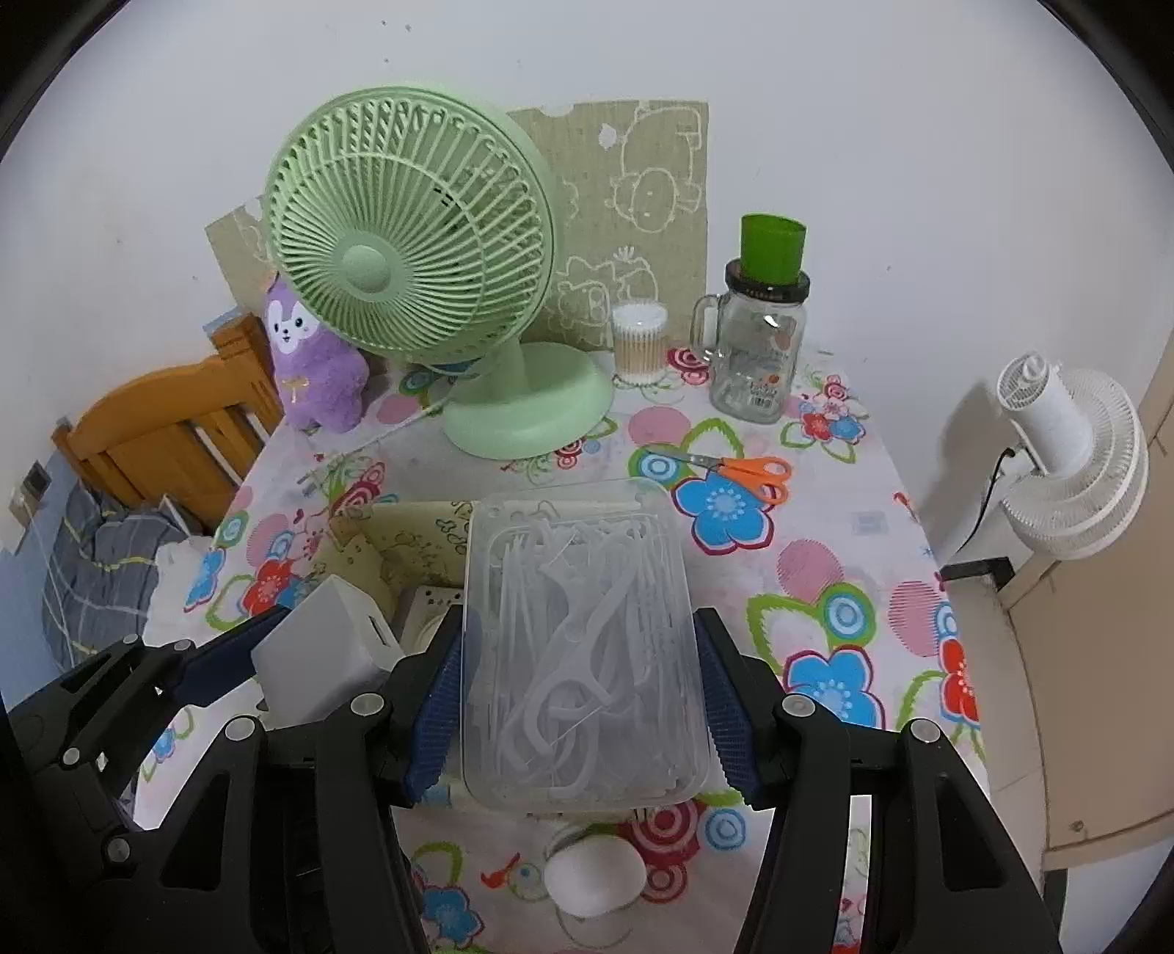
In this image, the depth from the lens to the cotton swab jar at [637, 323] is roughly 41.0 centimetres.
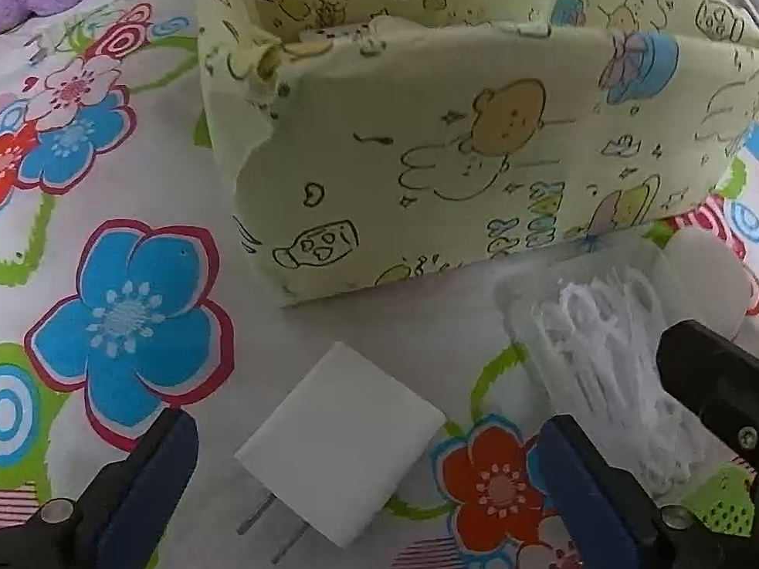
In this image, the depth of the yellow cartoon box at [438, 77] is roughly 8.7 centimetres.
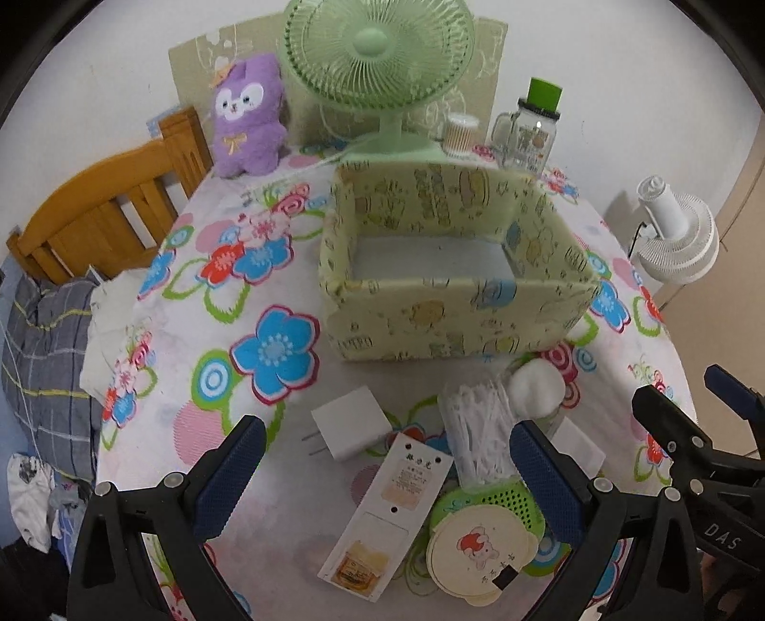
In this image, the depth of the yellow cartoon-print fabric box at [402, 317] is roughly 18.2 centimetres.
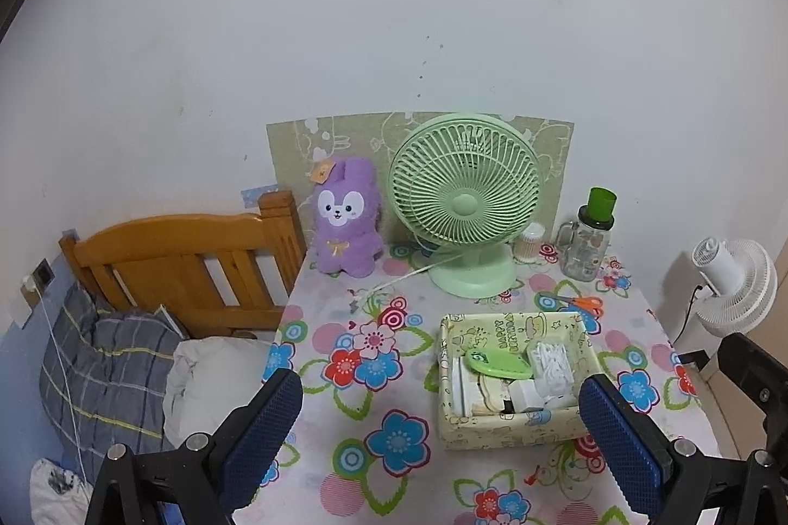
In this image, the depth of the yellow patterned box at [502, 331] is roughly 45.8 centimetres.
